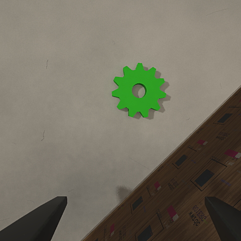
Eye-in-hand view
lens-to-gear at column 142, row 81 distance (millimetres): 192
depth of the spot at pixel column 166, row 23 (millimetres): 200
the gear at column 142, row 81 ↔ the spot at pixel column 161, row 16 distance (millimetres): 60
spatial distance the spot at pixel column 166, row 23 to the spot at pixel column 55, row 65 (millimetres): 101
